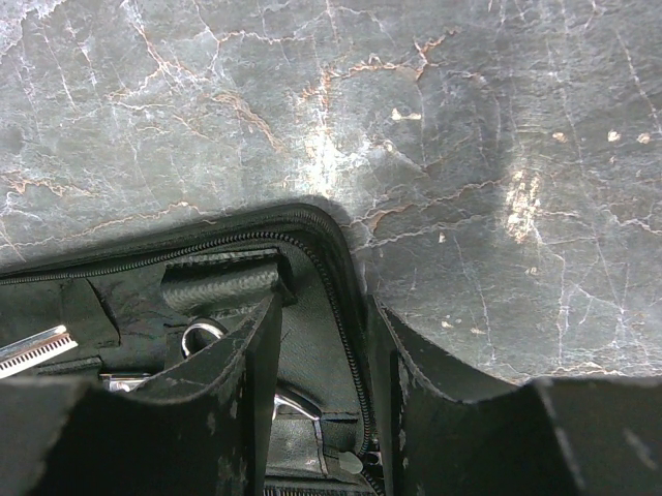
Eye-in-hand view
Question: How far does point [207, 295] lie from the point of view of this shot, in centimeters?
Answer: About 15.8 centimeters from the camera.

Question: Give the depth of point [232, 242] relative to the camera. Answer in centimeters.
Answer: The depth is 14.9 centimeters.

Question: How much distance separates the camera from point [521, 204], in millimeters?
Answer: Approximately 125 millimeters.

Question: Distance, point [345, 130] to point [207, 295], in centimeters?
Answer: 8.2 centimeters or so.

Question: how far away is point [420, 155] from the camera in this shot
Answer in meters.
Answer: That's 0.129 meters.

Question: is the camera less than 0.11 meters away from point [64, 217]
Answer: no

